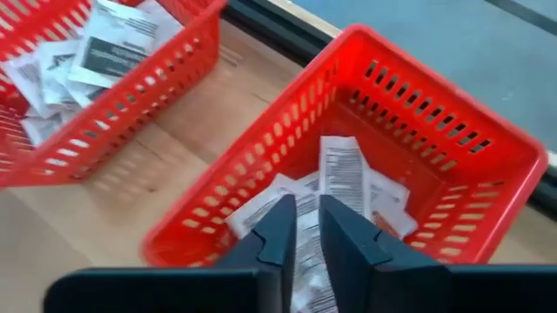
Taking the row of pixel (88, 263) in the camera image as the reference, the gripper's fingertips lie above it.
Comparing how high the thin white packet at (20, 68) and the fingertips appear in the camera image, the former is higher.
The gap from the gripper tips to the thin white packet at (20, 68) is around 20.9 centimetres.
